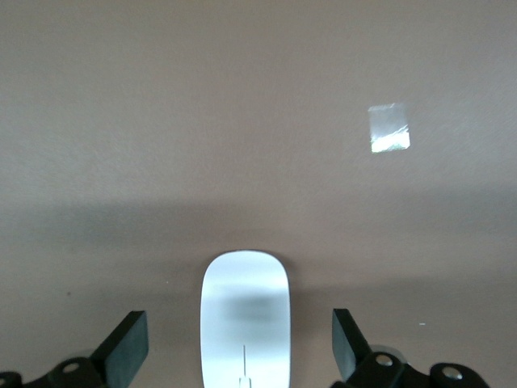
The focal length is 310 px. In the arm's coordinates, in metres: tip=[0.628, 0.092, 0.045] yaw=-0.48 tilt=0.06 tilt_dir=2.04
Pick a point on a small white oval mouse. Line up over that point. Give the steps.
Small white oval mouse: pixel (245, 294)
Going straight down, the gripper lands at: (249, 285)
Offset right in the picture: about -0.003 m
Offset up in the picture: about -0.006 m
Picture right, in the arm's axes = (cos(yaw), sin(yaw)) = (cos(-0.48), sin(-0.48)) = (0.887, -0.462)
Picture up, in the arm's axes = (-sin(yaw), cos(yaw)) = (0.462, 0.887)
Move = offset right * picture right + offset up * picture up = -0.003 * (0.887, -0.462) + (-0.006) * (0.462, 0.887) = (-0.005, -0.004) m
Goal = tip + move = (0.628, 0.092) + (-0.005, -0.004) = (0.623, 0.088) m
Length of the move = sqrt((-0.005)^2 + (-0.004)^2) = 0.006 m
Lined up before moving (within 0.02 m)? 0.006 < 0.02, so yes
